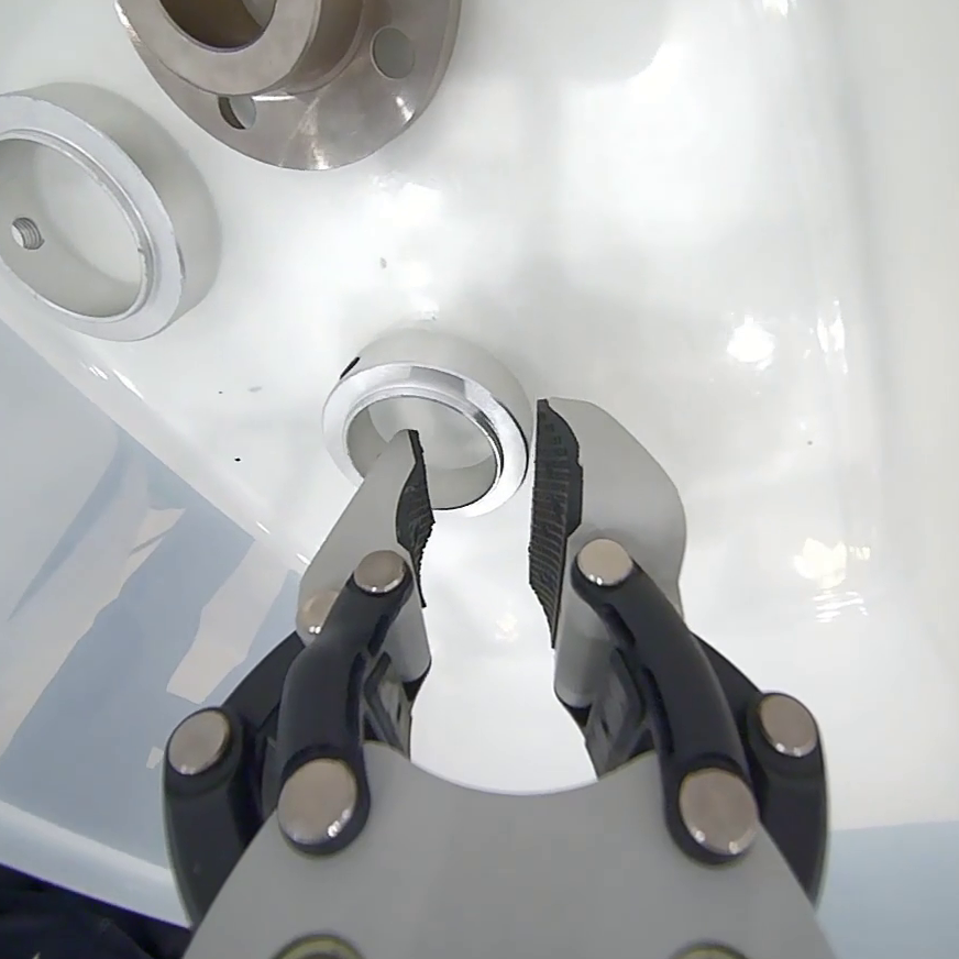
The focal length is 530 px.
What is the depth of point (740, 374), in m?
0.12
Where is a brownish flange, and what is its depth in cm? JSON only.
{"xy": [286, 26], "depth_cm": 6.5}
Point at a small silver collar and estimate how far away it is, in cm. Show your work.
Location: (422, 393)
Endpoints: (336, 384), (529, 448)
Size in the image = √((529 - 336)² + (448 - 384)²) = 203 px
True size ≈ 4.4 cm
Depth = focal length × true size / size in the image = 530 × 4.4 / 203 = 11.5 cm
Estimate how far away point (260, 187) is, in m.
0.10
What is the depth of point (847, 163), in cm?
8.8
